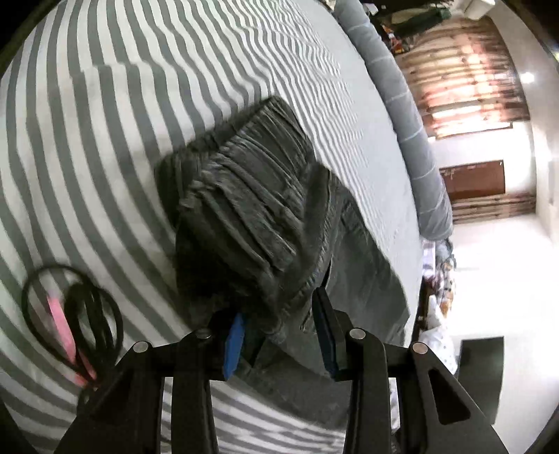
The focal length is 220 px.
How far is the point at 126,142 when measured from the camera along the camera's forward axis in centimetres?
9.7

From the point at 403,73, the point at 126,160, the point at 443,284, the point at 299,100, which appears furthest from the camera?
the point at 403,73

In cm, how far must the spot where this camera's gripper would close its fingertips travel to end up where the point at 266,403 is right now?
14.3

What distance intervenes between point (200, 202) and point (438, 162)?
3.75 meters

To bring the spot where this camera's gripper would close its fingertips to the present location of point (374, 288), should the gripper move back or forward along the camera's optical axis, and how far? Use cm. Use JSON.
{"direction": "forward", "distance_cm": 14.3}

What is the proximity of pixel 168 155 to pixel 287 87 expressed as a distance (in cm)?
17.7

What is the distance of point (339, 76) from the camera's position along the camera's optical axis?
36.4 cm

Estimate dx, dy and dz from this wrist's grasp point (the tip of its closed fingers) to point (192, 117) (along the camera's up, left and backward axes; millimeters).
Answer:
(123, 65, -1)

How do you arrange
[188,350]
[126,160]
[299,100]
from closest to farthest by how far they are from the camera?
[188,350]
[126,160]
[299,100]

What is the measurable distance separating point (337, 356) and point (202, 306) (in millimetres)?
92

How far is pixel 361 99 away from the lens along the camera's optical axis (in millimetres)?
463

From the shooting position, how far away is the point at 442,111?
2047mm

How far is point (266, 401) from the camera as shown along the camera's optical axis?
0.17 metres

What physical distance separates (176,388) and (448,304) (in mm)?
2390

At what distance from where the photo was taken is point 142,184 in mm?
108

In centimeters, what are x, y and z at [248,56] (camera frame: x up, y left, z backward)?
(19.6, 3.6, -17.0)

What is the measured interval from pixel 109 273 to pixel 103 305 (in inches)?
0.76

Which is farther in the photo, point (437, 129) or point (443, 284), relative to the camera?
point (437, 129)

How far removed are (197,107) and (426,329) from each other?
206.3 cm

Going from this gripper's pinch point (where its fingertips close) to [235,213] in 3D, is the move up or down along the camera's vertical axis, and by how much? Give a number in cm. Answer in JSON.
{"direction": "up", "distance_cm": 4.7}

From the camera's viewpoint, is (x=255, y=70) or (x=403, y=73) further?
(x=403, y=73)

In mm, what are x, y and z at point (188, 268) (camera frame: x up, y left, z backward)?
(-18, 53, -114)

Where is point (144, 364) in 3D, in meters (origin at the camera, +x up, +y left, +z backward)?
(-0.045, 0.048, -0.054)

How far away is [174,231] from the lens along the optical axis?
0.407ft

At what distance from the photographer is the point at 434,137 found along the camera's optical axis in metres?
2.40

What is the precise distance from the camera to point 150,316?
0.355 feet

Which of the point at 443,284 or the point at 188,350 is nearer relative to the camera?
the point at 188,350
